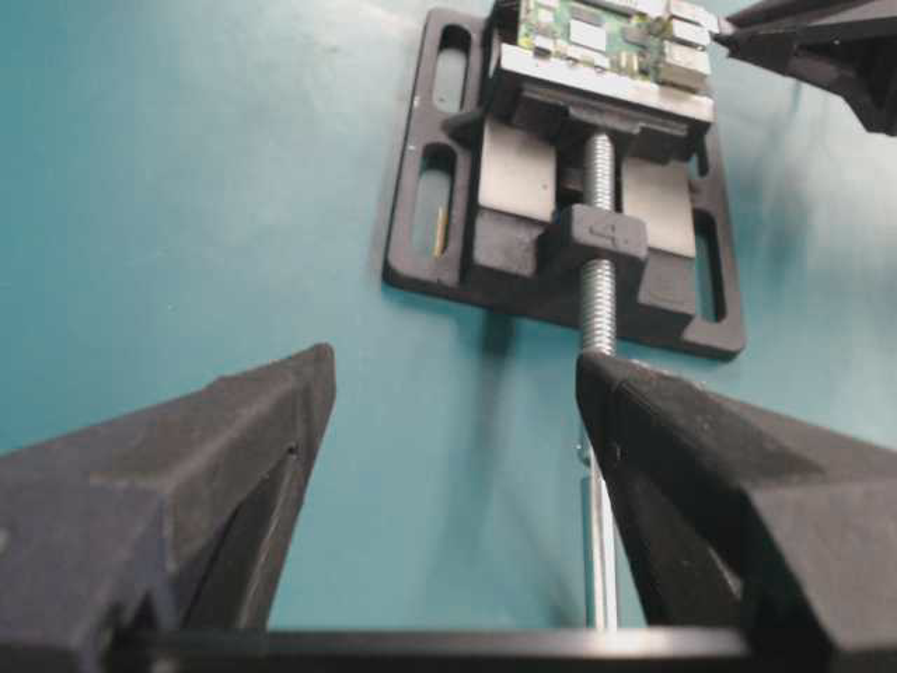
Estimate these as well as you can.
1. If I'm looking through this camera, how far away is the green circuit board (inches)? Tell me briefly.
I'd say 16.8 inches.
